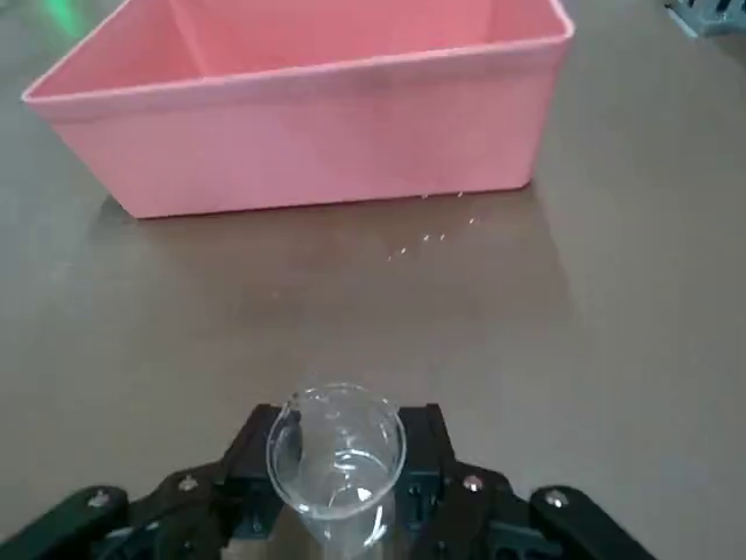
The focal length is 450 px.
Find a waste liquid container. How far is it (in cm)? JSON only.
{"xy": [328, 140], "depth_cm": 27.9}
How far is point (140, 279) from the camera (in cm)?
30.3
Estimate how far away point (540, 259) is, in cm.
27.0
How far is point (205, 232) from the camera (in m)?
0.325
